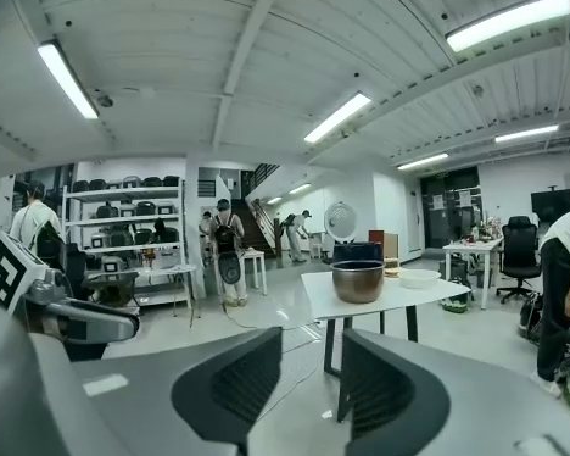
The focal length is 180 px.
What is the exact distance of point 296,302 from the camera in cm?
258.9

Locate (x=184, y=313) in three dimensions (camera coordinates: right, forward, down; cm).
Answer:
(-148.2, 239.5, 120.7)

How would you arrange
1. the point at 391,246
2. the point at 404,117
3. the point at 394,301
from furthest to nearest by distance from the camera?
1. the point at 391,246
2. the point at 404,117
3. the point at 394,301

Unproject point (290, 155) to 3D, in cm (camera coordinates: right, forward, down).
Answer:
(10.0, 406.2, -164.3)

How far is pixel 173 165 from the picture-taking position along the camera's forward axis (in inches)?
211.50

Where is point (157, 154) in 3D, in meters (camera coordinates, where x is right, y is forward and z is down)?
(-2.394, 3.069, -1.376)

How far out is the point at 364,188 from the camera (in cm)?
411.2

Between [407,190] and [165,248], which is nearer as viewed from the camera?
[165,248]

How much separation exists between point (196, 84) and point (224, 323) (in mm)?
2850

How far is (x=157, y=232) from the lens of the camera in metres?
2.550

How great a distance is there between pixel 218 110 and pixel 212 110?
0.287 ft

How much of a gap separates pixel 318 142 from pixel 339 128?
0.617 meters

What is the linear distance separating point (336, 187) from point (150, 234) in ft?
14.630

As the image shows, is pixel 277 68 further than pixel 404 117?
No

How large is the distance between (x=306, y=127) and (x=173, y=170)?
454.8 centimetres

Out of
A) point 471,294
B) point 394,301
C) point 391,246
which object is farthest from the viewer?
point 391,246

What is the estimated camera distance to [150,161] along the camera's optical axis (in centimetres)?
506.6

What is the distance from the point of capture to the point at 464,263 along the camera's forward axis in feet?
5.297

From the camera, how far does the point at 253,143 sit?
352.2 centimetres

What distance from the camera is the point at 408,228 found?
4394mm

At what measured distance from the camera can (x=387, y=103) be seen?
208.3cm

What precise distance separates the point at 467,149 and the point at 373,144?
2.223 m

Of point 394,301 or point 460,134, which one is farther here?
point 460,134
